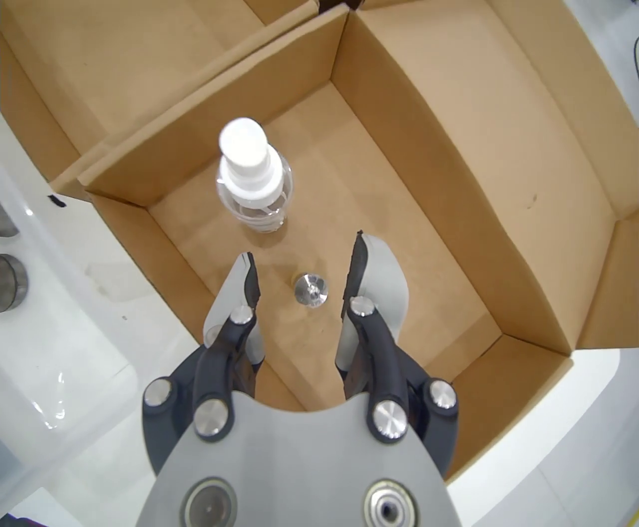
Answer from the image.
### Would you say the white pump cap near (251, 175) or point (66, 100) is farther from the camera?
point (66, 100)

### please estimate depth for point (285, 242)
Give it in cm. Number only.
21.4

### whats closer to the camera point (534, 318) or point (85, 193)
point (85, 193)

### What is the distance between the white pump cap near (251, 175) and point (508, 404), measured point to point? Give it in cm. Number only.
26.0

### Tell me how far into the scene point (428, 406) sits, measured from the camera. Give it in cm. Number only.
6.4

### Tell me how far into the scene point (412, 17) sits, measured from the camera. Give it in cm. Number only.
17.0

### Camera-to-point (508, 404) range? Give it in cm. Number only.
18.3

